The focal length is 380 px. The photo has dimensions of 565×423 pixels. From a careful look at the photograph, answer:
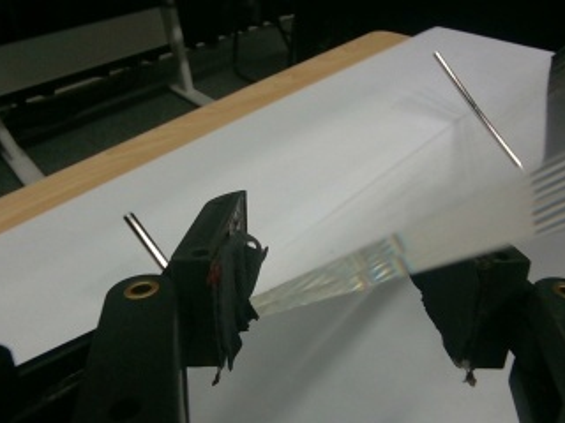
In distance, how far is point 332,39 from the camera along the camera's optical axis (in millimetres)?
1346

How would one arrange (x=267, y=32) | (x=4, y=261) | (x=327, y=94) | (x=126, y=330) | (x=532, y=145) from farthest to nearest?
(x=267, y=32) → (x=327, y=94) → (x=532, y=145) → (x=4, y=261) → (x=126, y=330)

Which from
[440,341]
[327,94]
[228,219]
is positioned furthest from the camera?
[327,94]

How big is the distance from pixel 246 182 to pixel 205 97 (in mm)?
1596

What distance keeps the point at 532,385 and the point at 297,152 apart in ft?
0.918

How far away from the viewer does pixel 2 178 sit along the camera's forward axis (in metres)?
1.426

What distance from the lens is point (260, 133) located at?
1.173 feet

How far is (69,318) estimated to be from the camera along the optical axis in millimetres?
218

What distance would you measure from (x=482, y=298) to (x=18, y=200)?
1.211ft

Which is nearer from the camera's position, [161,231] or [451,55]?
[161,231]

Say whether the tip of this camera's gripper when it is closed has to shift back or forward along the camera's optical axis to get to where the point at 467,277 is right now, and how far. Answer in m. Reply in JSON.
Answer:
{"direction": "back", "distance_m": 0.037}

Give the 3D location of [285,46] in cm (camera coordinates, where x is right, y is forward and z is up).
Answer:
(1.9, 233.5, 100.7)

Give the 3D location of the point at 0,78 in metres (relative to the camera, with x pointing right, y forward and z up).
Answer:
(-1.023, 1.425, 0.486)

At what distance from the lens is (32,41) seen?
1454mm

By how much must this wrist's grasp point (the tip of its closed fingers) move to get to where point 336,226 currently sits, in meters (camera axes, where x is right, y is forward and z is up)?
(0.023, 0.150, -0.008)

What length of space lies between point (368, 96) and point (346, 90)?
25 mm

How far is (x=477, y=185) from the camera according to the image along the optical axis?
0.285m

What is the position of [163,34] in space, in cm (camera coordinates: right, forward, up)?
(-53.8, 175.2, 80.5)

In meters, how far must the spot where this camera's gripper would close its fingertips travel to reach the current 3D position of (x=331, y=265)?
0.119

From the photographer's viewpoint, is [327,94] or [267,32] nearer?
[327,94]

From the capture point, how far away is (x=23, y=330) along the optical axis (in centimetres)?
21.3

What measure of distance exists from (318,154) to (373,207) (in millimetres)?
78

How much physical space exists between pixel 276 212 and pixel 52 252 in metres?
0.151

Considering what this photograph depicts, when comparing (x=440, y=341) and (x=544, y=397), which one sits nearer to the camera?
(x=544, y=397)

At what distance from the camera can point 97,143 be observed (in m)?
1.589

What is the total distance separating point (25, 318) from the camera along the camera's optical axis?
8.65 inches

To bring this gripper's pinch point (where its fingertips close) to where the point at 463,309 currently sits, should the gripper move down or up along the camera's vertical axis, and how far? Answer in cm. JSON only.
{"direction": "down", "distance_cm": 1.8}
